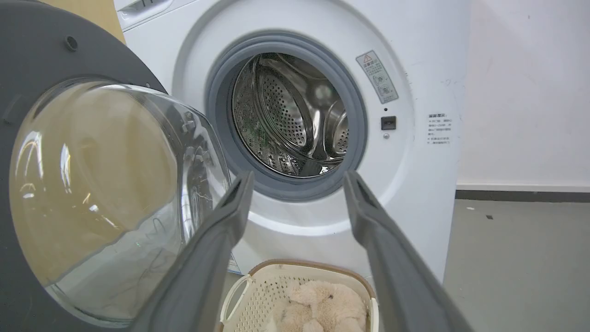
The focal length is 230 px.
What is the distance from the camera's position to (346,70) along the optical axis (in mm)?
349

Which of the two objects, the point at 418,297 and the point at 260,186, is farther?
the point at 260,186

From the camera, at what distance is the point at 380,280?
0.072m

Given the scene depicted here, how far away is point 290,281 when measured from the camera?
56.7 cm

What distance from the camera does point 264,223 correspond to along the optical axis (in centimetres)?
55.6

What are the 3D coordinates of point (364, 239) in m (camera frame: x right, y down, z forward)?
(0.026, 0.028, 0.086)

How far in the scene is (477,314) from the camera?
1.641 ft

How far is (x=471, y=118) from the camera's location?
717mm

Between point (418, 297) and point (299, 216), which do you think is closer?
point (418, 297)

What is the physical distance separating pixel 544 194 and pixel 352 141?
32.36 inches

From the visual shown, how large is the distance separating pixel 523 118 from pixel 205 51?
2.974 feet

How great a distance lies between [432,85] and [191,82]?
434 millimetres

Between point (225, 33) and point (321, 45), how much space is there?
175 mm

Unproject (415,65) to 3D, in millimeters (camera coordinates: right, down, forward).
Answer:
(160, -133, 296)

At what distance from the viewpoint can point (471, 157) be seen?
0.764 m

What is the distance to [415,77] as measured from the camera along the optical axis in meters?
0.302

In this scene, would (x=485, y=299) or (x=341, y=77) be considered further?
(x=485, y=299)

